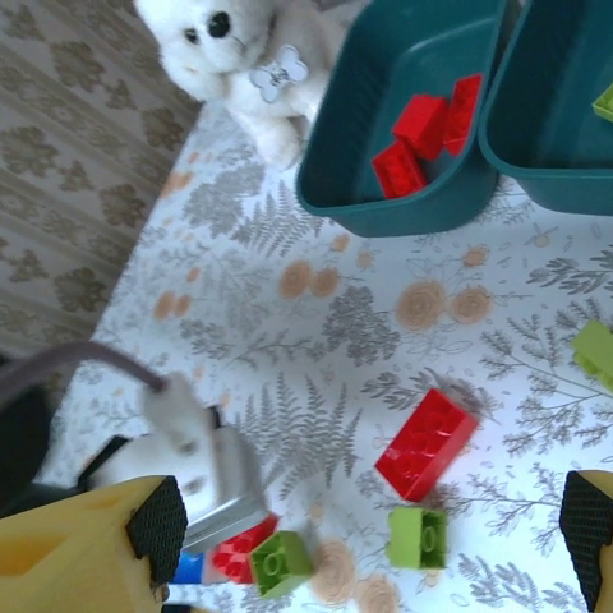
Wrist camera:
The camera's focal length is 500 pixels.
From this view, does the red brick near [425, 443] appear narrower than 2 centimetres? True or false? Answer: False
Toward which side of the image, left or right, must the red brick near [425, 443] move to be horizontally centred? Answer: Left
